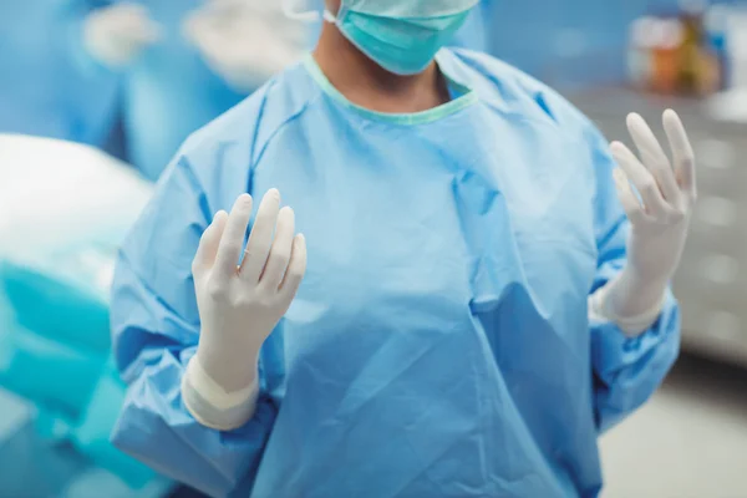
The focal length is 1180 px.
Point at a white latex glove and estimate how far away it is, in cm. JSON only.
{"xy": [239, 306], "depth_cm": 113.0}
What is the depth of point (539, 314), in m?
1.249
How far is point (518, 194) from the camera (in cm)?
128.5
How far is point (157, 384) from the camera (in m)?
1.237
